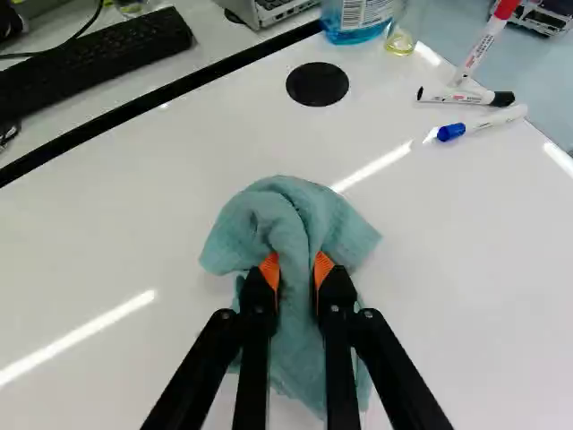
Looking at this photo, what's the depth of the crumpled blue-green cloth towel near (292, 210)? Give it in inches. A rough figure will do. 6
Taking depth into account, what's the distance between the round black disc near (317, 83) and the point at (347, 101)? Give it in inches. A rough figure will do. 2
Tell me which of the point at (513, 227) and the round black disc near (317, 83) sits nearer to the lens. point at (513, 227)
Could you tell me how far apart the crumpled blue-green cloth towel near (292, 210) and the blue cap near (451, 132) really are? Give it in inches. A rough figure will do. 9
Is the blue cap near (451, 132) less than 20 in out from the lens? (Y/N) Y
